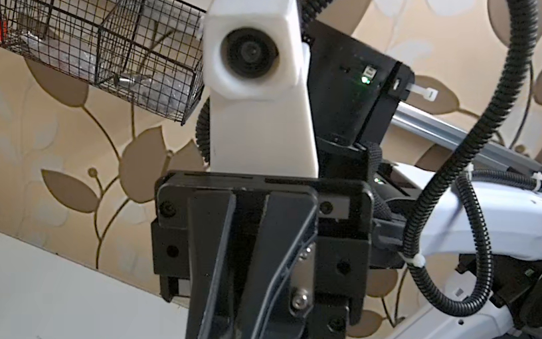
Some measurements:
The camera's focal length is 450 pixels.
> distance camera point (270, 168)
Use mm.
207
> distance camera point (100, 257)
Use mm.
796
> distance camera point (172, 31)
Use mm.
642
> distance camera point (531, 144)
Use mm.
725
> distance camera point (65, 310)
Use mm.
614
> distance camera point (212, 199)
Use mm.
181
